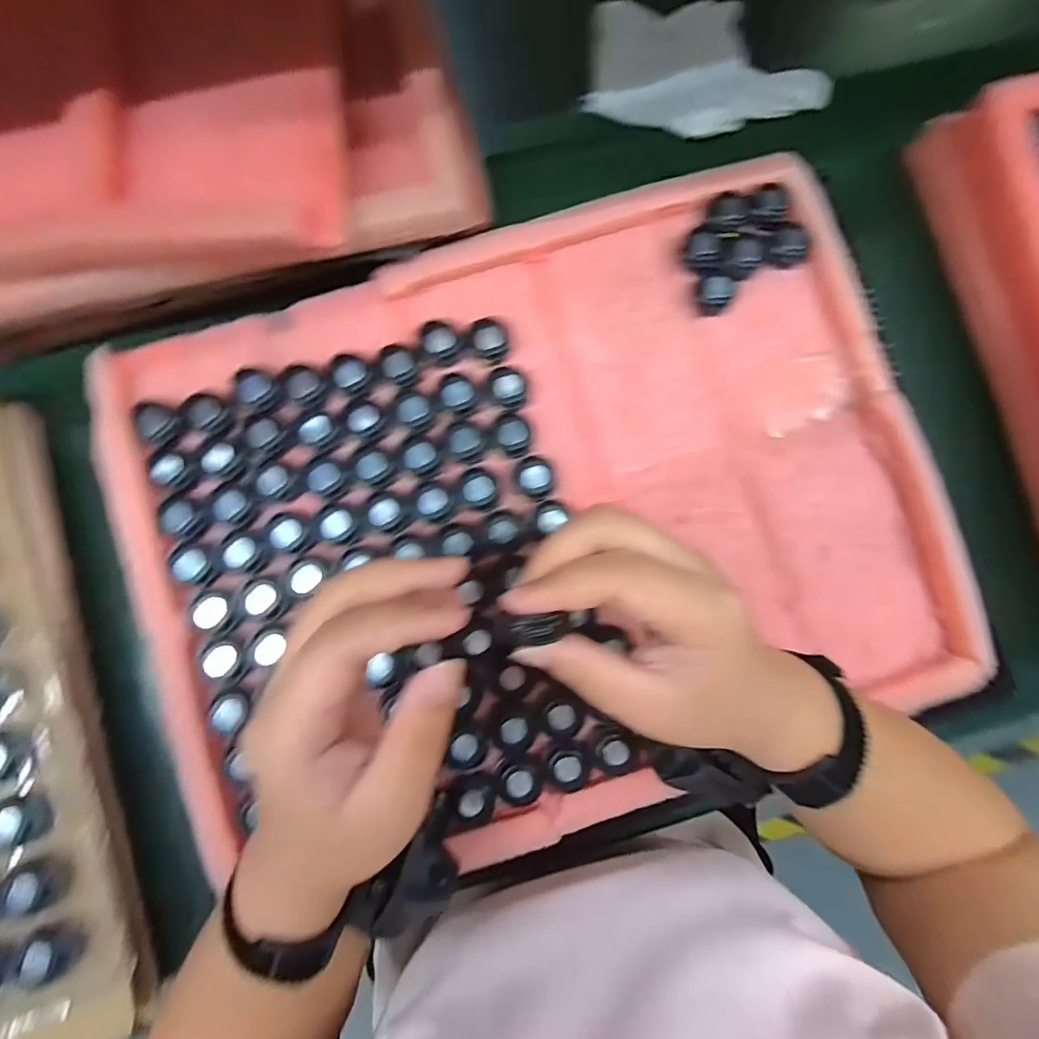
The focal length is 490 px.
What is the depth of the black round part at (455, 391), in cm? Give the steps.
Edge pixels: (457, 375), (457, 413)
True size ≈ 2.5 cm
Size in pixels = 413 - 375 = 38 px
Depth = focal length × true size / size in pixels = 490 × 2.5 / 38 = 32.2 cm
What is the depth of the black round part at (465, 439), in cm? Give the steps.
Edge pixels: (446, 442), (485, 442)
True size ≈ 2.5 cm
Size in pixels = 485 - 446 = 39 px
Depth = focal length × true size / size in pixels = 490 × 2.5 / 39 = 31.4 cm
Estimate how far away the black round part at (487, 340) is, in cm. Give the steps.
Edge pixels: (489, 318), (489, 361)
True size ≈ 2.9 cm
Size in pixels = 361 - 318 = 43 px
Depth = focal length × true size / size in pixels = 490 × 2.9 / 43 = 33.0 cm
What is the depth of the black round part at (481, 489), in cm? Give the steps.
Edge pixels: (479, 468), (479, 510)
True size ≈ 2.7 cm
Size in pixels = 510 - 468 = 42 px
Depth = focal length × true size / size in pixels = 490 × 2.7 / 42 = 31.5 cm
